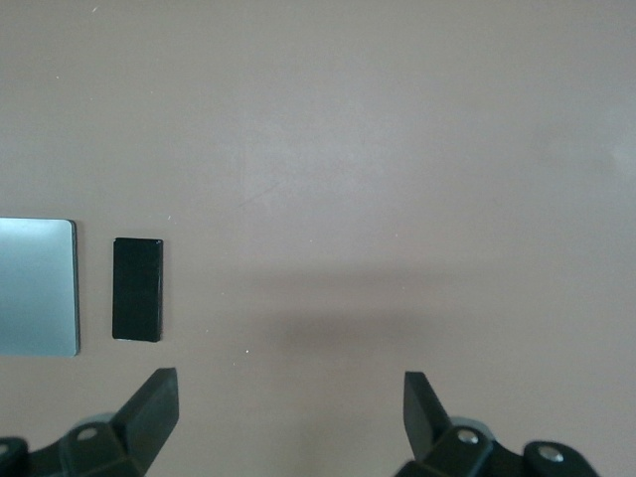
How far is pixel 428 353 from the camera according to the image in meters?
0.587

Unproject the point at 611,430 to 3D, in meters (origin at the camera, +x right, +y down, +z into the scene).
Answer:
(0.452, 0.296, 0.593)

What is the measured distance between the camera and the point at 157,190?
0.571 meters

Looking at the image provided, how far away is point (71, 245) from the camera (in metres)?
0.573

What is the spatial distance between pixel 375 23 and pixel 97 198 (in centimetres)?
48.0

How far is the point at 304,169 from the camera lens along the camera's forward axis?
56.4 cm

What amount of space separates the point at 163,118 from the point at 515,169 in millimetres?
520

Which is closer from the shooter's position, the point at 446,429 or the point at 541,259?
the point at 446,429

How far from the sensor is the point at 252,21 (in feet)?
1.788

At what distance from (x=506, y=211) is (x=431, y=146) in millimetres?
146

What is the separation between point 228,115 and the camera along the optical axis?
55.8 cm

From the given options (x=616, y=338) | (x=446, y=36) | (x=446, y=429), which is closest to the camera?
(x=446, y=429)

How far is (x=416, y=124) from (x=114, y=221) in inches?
18.55

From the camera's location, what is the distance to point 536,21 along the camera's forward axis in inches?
21.22

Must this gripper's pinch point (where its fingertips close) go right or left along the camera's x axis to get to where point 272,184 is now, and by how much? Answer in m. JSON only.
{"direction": "left", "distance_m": 0.060}

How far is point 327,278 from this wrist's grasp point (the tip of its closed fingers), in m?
0.416

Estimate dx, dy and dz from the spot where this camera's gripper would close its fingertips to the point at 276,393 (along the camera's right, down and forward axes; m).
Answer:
(-0.057, 0.178, 0.433)

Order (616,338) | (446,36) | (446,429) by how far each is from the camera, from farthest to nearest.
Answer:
(616,338)
(446,36)
(446,429)

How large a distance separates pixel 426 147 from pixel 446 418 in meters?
0.495

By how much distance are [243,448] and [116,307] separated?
0.973ft

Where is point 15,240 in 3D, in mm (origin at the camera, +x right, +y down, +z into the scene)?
(-459, 1, 573)

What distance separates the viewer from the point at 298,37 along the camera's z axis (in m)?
0.546

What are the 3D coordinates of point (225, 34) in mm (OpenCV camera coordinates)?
(-137, -295, 547)

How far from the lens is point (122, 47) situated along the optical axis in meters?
0.551

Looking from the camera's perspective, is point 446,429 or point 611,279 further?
point 611,279

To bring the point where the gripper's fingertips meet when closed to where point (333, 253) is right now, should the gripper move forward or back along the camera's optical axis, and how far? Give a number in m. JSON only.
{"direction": "forward", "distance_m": 0.412}
